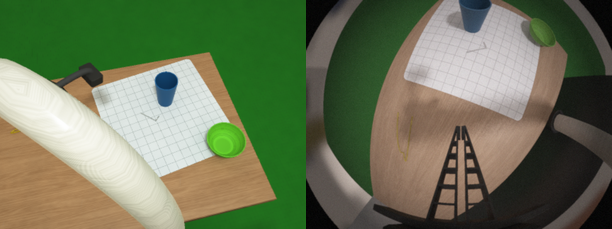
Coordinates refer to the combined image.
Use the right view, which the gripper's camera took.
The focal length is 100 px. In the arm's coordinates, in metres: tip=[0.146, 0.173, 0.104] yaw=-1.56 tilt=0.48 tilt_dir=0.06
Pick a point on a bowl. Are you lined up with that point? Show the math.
Bowl: pixel (541, 34)
Where the gripper would land: (462, 108)
Offset right in the image ≈ 0.304 m
Offset up in the image ≈ 0.289 m
Image right, in the arm's axes = (cos(yaw), sin(yaw)) = (cos(-1.56), sin(-1.56)) = (0.011, -1.000)
Image up, in the arm's axes = (-sin(yaw), cos(yaw)) = (1.000, 0.011)
Move = offset right × image right + offset up × image up = 0.304 × (0.011, -1.000) + 0.289 × (1.000, 0.011) = (0.292, -0.301) m
Goal = tip + move = (0.146, 0.173) + (0.292, -0.301) = (0.438, -0.128) m
Length of the move = √(0.292² + (-0.301)²) = 0.419 m
Lined up (within 0.02 m)? 0.419 ≥ 0.02, so no
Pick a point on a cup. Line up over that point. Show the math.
Cup: pixel (474, 16)
Where the gripper would land: (462, 108)
Offset right in the image ≈ 0.032 m
Offset up in the image ≈ 0.221 m
Image right, in the arm's axes = (cos(yaw), sin(yaw)) = (cos(-1.56), sin(-1.56)) = (0.011, -1.000)
Image up, in the arm's axes = (-sin(yaw), cos(yaw)) = (1.000, 0.011)
Move = offset right × image right + offset up × image up = 0.032 × (0.011, -1.000) + 0.221 × (1.000, 0.011) = (0.221, -0.030) m
Goal = tip + move = (0.146, 0.173) + (0.221, -0.030) = (0.367, 0.143) m
Length of the move = √(0.221² + (-0.030)²) = 0.223 m
Lined up already (within 0.02 m)? 0.223 ≥ 0.02, so no
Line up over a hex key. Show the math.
Hex key: pixel (478, 49)
Where the gripper would land: (462, 108)
Offset right in the image ≈ 0.049 m
Offset up in the image ≈ 0.169 m
Image right, in the arm's axes = (cos(yaw), sin(yaw)) = (cos(-1.56), sin(-1.56)) = (0.011, -1.000)
Image up, in the arm's axes = (-sin(yaw), cos(yaw)) = (1.000, 0.011)
Move = offset right × image right + offset up × image up = 0.049 × (0.011, -1.000) + 0.169 × (1.000, 0.011) = (0.170, -0.047) m
Goal = tip + move = (0.146, 0.173) + (0.170, -0.047) = (0.316, 0.126) m
Length of the move = √(0.170² + (-0.047)²) = 0.176 m
Lined up already (within 0.02 m)? 0.176 ≥ 0.02, so no
